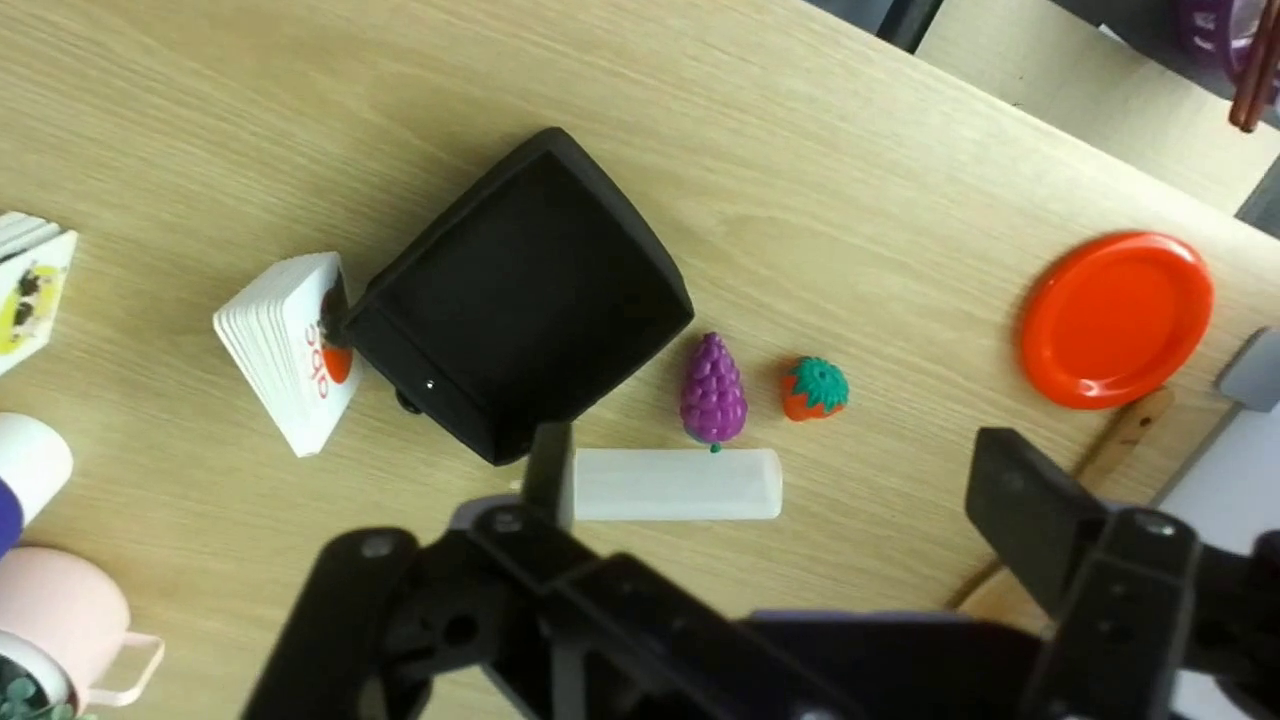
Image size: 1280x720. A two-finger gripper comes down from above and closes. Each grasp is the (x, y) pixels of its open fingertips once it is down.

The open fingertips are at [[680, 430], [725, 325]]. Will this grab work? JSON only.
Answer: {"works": true}

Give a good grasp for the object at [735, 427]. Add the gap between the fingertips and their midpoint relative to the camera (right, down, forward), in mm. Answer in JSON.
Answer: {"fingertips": [[662, 393], [751, 368]], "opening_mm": 64, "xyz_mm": [46, 12, 512]}

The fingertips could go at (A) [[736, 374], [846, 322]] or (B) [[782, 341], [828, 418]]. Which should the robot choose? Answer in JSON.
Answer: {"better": "B", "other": "misses"}

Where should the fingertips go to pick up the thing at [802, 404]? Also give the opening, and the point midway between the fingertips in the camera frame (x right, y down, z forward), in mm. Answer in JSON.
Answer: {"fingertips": [[758, 415], [864, 362]], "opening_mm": 83, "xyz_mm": [121, 18, 520]}

